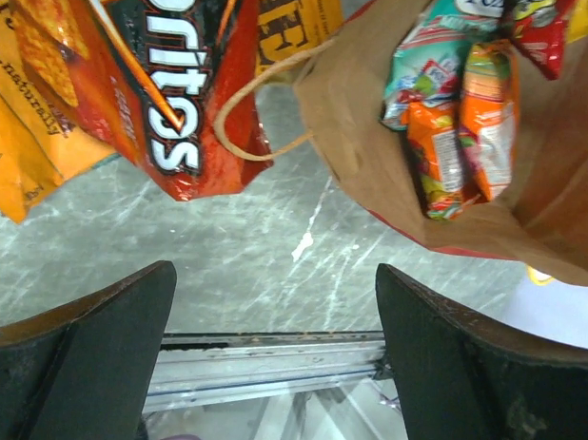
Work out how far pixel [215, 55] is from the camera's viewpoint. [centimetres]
Along the camera's viewing axis, pixel [215, 55] is 17.9 centimeters out.
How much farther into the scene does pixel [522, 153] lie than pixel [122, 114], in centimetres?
From the camera, pixel [522, 153] is more distant than pixel [122, 114] by 19.4 centimeters.
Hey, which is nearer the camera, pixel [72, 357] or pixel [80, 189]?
Depth-wise, of pixel [72, 357] and pixel [80, 189], the nearer is pixel [72, 357].
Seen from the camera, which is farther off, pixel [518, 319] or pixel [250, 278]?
Of pixel [518, 319] and pixel [250, 278], the one with the larger depth is pixel [518, 319].
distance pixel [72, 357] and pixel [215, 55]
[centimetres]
The segment joining pixel [72, 357] and pixel [215, 55] has a length of 14.9 centimeters.
